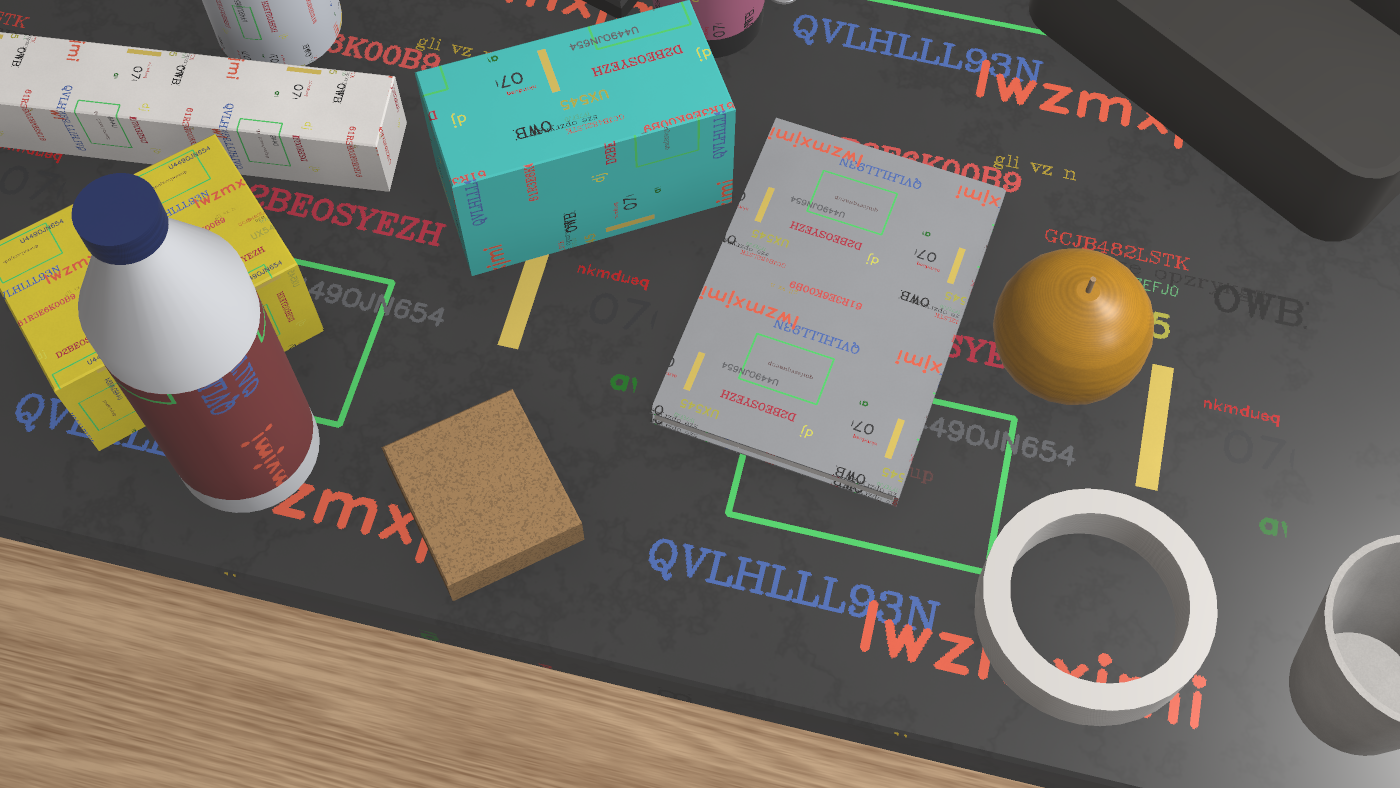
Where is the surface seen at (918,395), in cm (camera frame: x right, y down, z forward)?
(10.0, 0.1, 77.6)

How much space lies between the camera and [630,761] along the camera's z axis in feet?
5.472

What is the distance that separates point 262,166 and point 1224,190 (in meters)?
0.472

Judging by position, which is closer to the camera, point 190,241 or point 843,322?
point 190,241

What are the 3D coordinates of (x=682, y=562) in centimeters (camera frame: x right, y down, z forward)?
(-0.8, 7.4, 75.1)

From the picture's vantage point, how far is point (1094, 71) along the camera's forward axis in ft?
2.853

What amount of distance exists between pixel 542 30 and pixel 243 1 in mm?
153

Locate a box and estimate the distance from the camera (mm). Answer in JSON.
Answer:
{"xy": [483, 494], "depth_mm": 742}

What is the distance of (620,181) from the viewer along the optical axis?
78.4cm

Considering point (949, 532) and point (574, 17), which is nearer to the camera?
point (949, 532)

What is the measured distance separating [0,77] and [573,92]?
0.927ft

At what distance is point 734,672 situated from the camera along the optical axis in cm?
72.9

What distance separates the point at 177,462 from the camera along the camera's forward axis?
0.721 meters

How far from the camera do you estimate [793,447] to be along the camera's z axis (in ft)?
2.506

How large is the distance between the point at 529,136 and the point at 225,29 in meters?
0.188

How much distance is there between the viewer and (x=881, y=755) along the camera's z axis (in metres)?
1.672

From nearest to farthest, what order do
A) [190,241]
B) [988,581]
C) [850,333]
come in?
[190,241] < [988,581] < [850,333]

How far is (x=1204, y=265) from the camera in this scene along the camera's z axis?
0.820 meters
